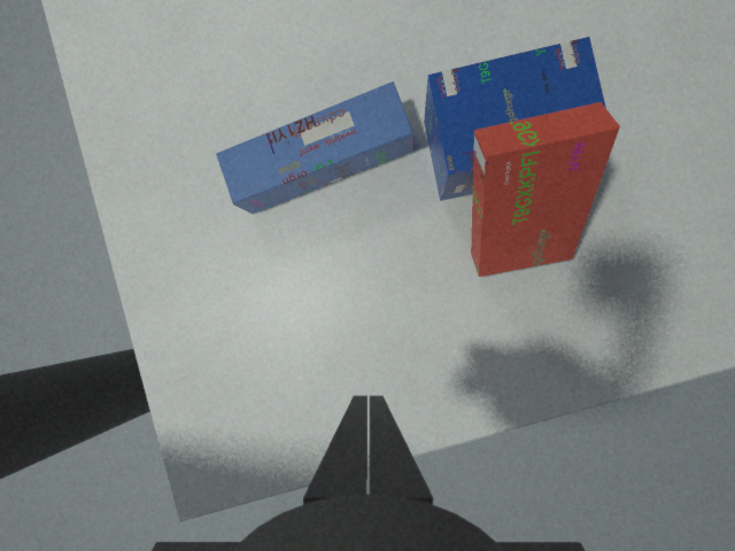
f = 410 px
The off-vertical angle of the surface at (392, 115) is 90 deg.
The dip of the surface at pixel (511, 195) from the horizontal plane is 57 deg.
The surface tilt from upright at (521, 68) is 90 deg.
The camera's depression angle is 84 deg.
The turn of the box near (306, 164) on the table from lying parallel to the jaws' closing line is 20 deg.
